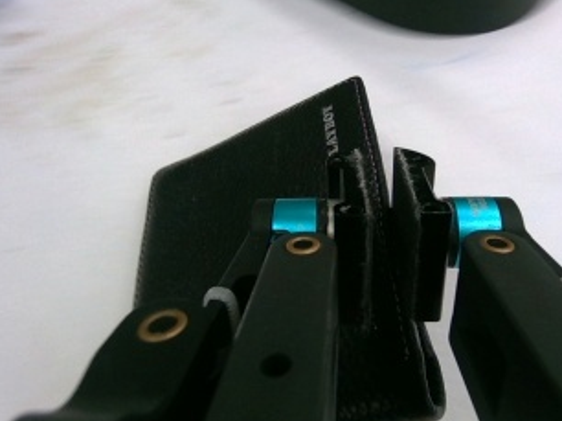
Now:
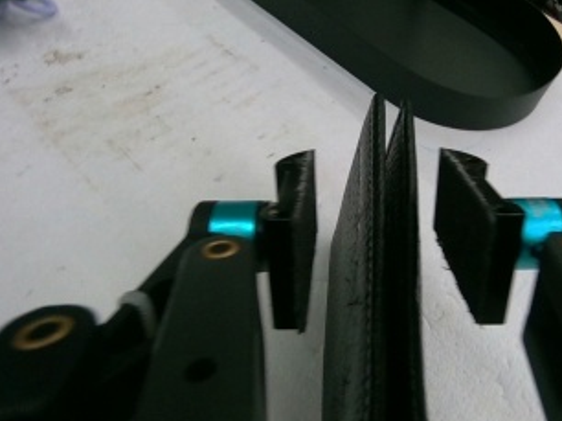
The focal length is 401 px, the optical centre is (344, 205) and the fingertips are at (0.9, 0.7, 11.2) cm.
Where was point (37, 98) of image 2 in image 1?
[1, 83]
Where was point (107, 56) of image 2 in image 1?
[63, 28]
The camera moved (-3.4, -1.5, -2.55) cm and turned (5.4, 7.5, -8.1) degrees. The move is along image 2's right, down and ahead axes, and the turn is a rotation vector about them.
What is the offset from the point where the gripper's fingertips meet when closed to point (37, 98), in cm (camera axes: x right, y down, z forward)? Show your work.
In image 1: (1, 83)
Lens distortion: small
With the camera's turn undone = (1, 83) rotated by (-5.4, -7.5, 8.1) degrees = (-67, 55)
Disparity in x = -67 − 37 = -104 px
Pixels from centre = -67 − 344 = -411 px
Depth = (focal length × move right − pixels from centre × move ahead) ÷ disparity = (401 × (-3.4) − (-411) × (-2.55)) ÷ (-104) = (-1363.4 − 1048.05) ÷ (-104) = -2411.45 ÷ (-104) = 23.2 cm
Right of the camera ≈ -18.0 cm
Down from the camera ≈ -6.3 cm
Offset = (right, down, depth) − fingertips = (-18.0, -6.3, 23.2) − (0.9, 0.7, 11.2) = (-18.9, -7.0, 12.0) cm
If I closed now, would that point be between the fingertips? no
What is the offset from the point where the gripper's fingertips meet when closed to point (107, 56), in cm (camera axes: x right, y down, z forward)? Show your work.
In image 1: (63, 28)
Lens distortion: small
With the camera's turn undone = (63, 28) rotated by (-5.4, -7.5, 8.1) degrees = (20, 13)
Disparity in x = 20 − 107 = -87 px
Pixels from centre = 20 − 344 = -324 px
Depth = (focal length × move right − pixels from centre × move ahead) ÷ disparity = (401 × (-3.4) − (-324) × (-2.55)) ÷ (-87) = (-1363.4 − 826.2) ÷ (-87) = -2189.6 ÷ (-87) = 25.2 cm
Right of the camera ≈ -15.1 cm
Down from the camera ≈ -9.5 cm
Offset = (right, down, depth) − fingertips = (-15.1, -9.5, 25.2) − (0.9, 0.7, 11.2) = (-16.0, -10.2, 14.0) cm
If I closed now, would that point be between the fingertips? no
